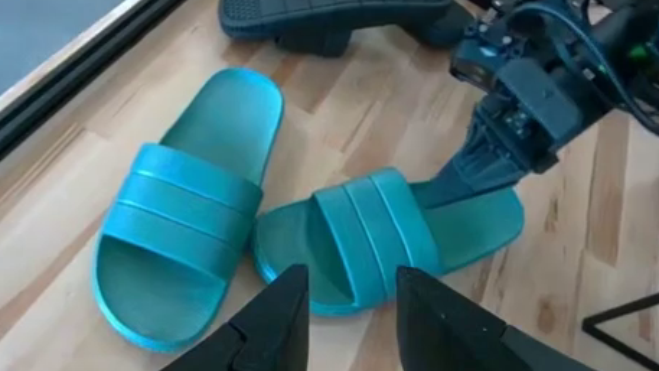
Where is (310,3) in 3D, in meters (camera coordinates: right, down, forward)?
(-0.020, -0.182, 0.478)

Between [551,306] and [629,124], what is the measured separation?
33.4 cm

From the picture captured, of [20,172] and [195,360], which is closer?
[195,360]

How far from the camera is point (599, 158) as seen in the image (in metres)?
0.584

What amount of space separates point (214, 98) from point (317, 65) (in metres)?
0.144

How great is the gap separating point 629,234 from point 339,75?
372 millimetres

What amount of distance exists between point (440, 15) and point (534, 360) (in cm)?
51.7

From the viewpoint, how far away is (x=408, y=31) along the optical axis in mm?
596

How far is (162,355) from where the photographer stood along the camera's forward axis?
324mm

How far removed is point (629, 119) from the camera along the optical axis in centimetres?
64.8

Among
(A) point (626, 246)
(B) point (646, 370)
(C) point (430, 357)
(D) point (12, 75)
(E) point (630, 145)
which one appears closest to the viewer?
(C) point (430, 357)

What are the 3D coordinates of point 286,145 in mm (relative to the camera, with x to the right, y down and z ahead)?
(-42, -39, 453)

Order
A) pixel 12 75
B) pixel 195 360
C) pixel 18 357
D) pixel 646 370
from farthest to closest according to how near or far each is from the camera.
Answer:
pixel 12 75 → pixel 646 370 → pixel 18 357 → pixel 195 360

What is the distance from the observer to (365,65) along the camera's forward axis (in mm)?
544

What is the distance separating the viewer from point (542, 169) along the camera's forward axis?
0.339m

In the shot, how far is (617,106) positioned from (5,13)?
173.7 cm

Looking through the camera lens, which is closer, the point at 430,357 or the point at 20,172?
the point at 430,357

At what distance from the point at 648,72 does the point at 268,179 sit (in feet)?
0.965

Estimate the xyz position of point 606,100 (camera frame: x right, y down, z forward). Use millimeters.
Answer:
(185, -57, 319)

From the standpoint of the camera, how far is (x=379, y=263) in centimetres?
35.7

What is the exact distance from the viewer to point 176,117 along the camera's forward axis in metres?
0.431

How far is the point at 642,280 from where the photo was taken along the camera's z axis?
1.642ft
